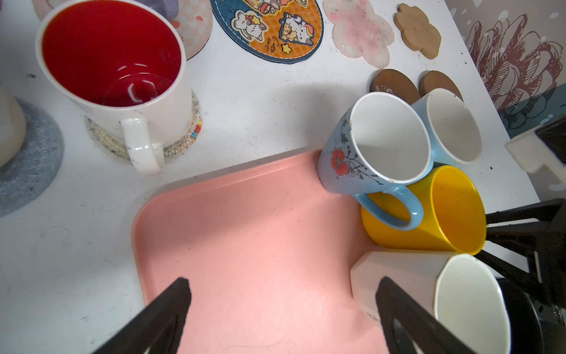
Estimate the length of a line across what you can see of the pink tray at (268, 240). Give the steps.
Actual size ≈ 25.7 cm
Edge pixels: (138, 271), (370, 250)
Size in pixels = sqrt((370 - 138)^2 + (271 - 250)^2) = 233 px
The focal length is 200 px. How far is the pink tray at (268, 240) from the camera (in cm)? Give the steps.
Distance = focal length * actual size / size in pixels = 200 * 25.7 / 233 = 22.1 cm
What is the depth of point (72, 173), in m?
0.182
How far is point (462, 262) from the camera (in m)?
0.164
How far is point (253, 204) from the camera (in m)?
0.226
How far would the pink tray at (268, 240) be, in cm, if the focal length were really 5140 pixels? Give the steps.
Distance = focal length * actual size / size in pixels = 5140 * 25.7 / 233 = 566.9 cm
